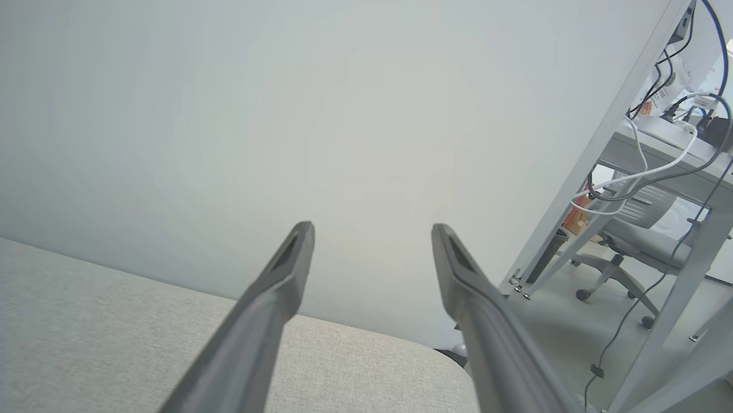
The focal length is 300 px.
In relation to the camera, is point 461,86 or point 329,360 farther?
point 461,86

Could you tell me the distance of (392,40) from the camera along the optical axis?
0.412 m

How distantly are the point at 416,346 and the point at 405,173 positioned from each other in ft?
0.866

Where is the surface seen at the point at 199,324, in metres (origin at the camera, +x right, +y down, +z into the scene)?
(-0.193, 0.136, 0.340)

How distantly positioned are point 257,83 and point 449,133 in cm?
29.9

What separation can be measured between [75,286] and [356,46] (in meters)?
0.457

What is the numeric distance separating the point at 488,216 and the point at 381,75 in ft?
0.952

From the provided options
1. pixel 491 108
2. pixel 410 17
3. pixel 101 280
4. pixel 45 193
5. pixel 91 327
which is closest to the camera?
pixel 91 327

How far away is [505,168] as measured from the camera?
48.2cm

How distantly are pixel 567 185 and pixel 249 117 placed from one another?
1.737 ft

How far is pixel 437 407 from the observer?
13.80 inches

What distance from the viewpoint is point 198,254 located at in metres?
0.551

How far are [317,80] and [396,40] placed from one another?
0.411 ft

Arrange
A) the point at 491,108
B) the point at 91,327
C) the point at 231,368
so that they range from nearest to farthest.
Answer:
the point at 231,368 < the point at 91,327 < the point at 491,108

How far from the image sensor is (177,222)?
0.530 metres

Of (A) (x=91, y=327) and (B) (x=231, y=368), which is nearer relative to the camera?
(B) (x=231, y=368)

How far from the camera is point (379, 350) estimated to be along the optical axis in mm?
400

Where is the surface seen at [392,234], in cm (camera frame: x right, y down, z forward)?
(4.5, 4.9, 52.8)

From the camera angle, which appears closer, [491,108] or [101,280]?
[101,280]

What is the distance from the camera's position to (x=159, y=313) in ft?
1.095

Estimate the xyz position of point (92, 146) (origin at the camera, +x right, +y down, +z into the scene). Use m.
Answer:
(-0.463, -0.101, 0.483)

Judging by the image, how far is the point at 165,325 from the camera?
32.1cm

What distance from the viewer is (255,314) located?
0.234 ft
